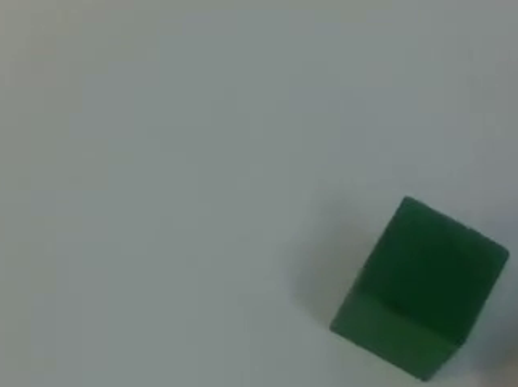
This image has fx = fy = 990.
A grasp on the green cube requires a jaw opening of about 4.8 cm.
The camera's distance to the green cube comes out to 39.1 cm.
